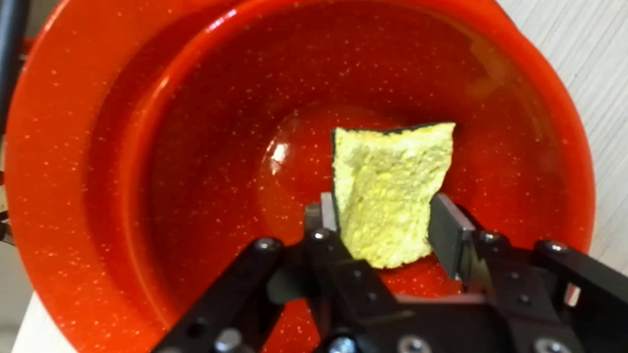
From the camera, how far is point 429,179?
Roughly 16.0cm from the viewpoint.
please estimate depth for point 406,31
14.0cm or so.
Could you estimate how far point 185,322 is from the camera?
Its depth is about 8.8cm.
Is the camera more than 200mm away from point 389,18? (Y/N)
N.
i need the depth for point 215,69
14.2cm or so.
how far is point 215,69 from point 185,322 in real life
Roughly 9.5cm in a straight line.
